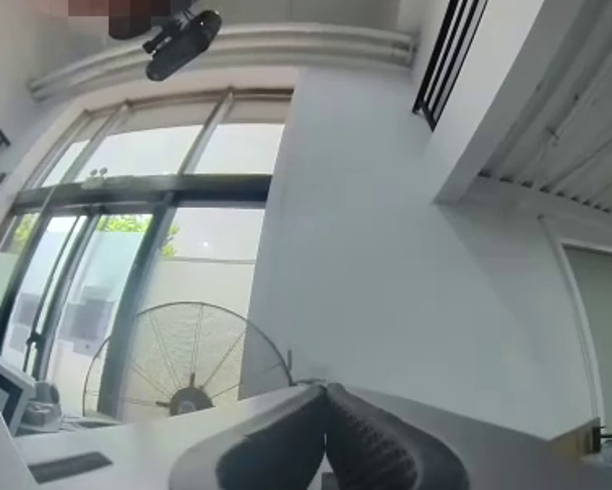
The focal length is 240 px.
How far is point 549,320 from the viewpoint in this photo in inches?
50.44

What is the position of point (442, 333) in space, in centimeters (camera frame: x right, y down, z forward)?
(79.0, 50.9, 125.0)

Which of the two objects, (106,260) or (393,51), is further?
(393,51)

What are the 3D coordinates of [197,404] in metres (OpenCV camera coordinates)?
(-0.436, 0.614, 0.813)

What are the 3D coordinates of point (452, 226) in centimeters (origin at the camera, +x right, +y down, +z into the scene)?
(108.3, -15.3, 165.7)

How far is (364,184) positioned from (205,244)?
1340 millimetres

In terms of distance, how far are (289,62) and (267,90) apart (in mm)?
492

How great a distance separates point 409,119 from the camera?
2386 mm

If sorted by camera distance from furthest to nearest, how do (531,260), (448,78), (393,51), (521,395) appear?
(393,51) → (448,78) → (531,260) → (521,395)

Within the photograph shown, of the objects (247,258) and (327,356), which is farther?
(247,258)

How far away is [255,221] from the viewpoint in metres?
2.06

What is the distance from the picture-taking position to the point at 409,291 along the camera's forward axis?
1.38 meters

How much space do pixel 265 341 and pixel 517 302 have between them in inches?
67.20

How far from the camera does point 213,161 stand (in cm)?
244.0

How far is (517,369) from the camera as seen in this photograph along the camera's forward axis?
1.12 meters

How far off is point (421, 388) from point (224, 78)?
4071 millimetres

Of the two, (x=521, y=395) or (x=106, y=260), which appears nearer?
(x=521, y=395)

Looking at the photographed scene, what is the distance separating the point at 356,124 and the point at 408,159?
63.8 cm

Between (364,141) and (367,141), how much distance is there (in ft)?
0.10

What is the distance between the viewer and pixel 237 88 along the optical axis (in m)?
3.20

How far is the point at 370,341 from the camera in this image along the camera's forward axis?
122.7 cm

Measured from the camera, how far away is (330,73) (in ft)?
9.45

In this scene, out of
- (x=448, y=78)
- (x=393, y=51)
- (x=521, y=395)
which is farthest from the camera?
(x=393, y=51)
